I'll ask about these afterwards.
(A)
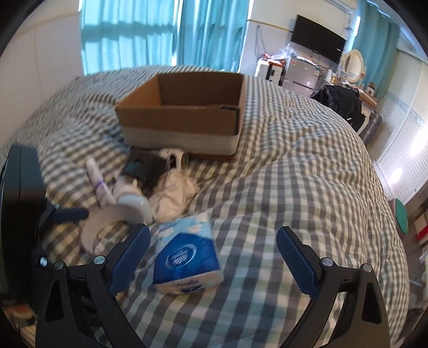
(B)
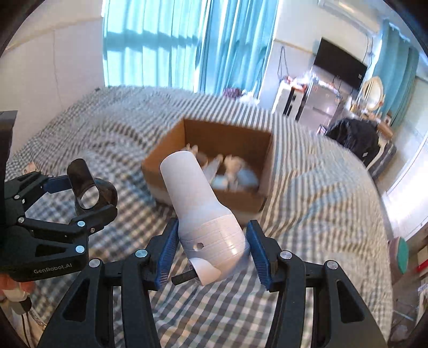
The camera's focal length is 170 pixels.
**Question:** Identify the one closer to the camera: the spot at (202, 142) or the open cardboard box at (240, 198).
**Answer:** open cardboard box at (240, 198)

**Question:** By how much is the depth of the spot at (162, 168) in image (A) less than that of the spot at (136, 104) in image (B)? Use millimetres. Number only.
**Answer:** 297

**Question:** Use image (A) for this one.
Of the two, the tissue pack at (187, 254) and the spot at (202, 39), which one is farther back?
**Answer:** spot at (202, 39)

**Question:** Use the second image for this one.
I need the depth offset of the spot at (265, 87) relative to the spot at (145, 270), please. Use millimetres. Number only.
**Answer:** 1831

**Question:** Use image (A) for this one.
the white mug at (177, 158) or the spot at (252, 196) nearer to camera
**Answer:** spot at (252, 196)

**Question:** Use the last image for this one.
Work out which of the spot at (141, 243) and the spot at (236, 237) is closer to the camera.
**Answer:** spot at (236, 237)

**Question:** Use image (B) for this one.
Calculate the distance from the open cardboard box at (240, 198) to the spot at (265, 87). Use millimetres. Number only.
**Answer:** 2178

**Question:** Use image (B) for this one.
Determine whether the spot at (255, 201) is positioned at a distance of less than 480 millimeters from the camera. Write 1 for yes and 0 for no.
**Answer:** 1

